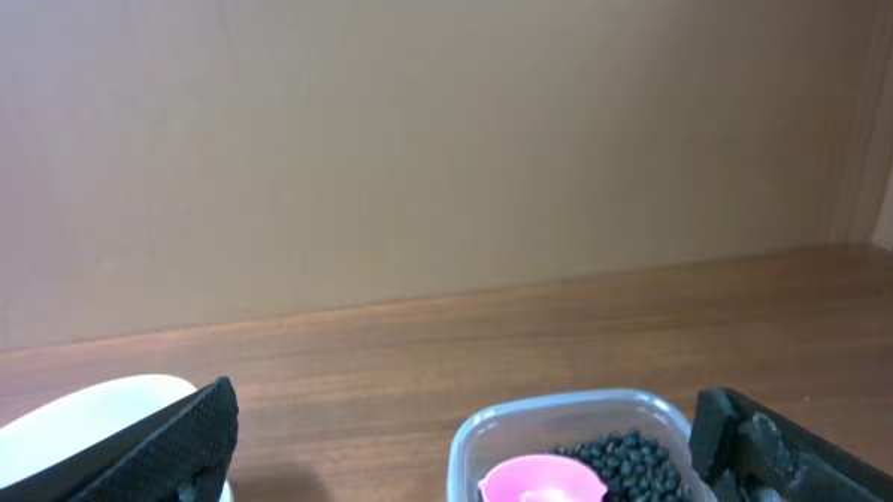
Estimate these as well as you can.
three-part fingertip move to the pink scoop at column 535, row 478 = 0.041 metres to the right, 0.215 metres down, 0.155 metres forward
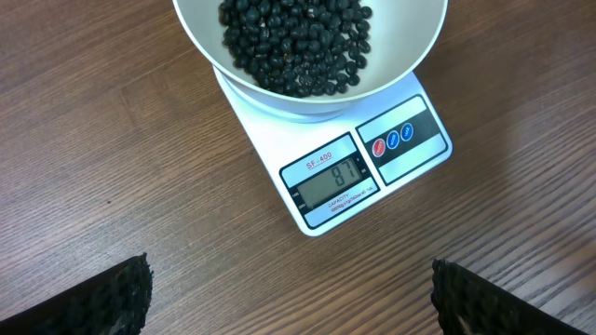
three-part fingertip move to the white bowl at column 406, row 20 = 0.078 metres to the right, 0.073 metres up, 0.174 metres forward
